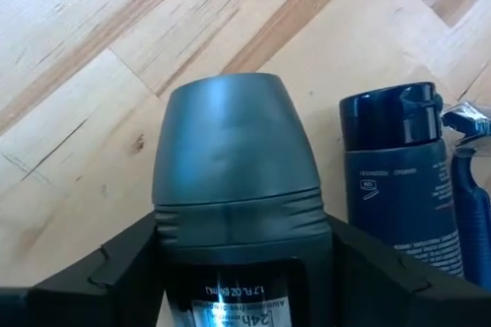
Counting items across the picture from one side, which side, left or right, should you count from for the domed cap at pixel <235, 142> to be counted before the dark blue small bottle at pixel <396, 176>?
Answer: Left
To put a marker next to the domed cap at pixel <235, 142> on the side farthest from the dark blue small bottle at pixel <396, 176>, should it go on the left or right of the domed cap at pixel <235, 142> in the photo?
Answer: Left
